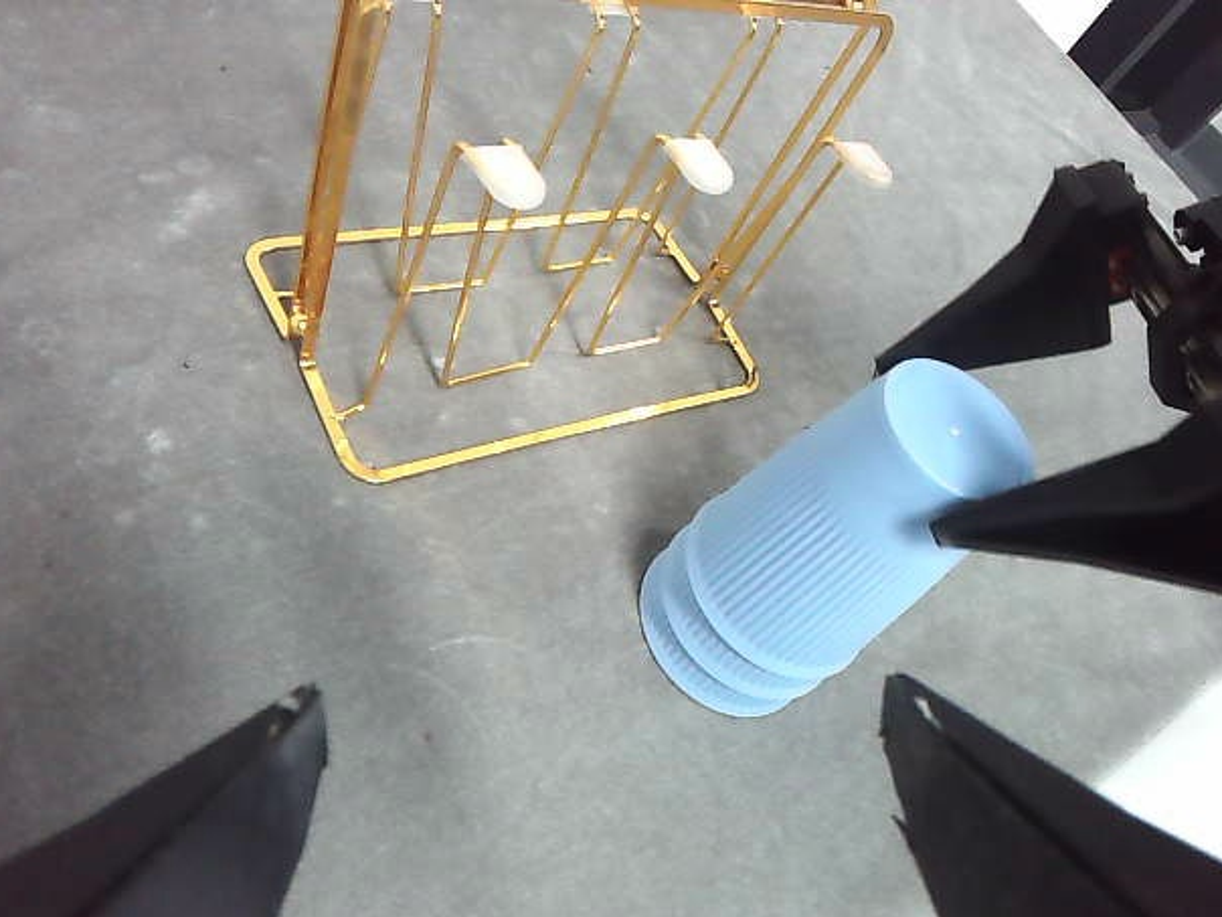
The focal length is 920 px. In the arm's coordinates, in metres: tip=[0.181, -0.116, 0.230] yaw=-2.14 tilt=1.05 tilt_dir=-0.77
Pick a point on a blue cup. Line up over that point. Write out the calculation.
Blue cup: pixel (790, 571)
Where the gripper would land: below the picture
Gap right in the picture ≈ 0.106 m
Gap up in the picture ≈ 0.114 m
Picture right, in the arm's axes = (cos(yaw), sin(yaw)) = (cos(-2.14), sin(-2.14)) = (-0.539, -0.842)
Picture up, in the arm's axes = (-sin(yaw), cos(yaw)) = (0.842, -0.539)
Move = gap right × picture right + gap up × picture up = 0.106 × (-0.539, -0.842) + 0.114 × (0.842, -0.539) = (0.039, -0.151) m
New position = tip + move = (0.181, -0.116) + (0.039, -0.151) = (0.220, -0.267) m
Distance to move = √(0.039² + (-0.151)²) = 0.156 m
Already lined up (within 0.02 m)? 0.156 ≥ 0.02, so no
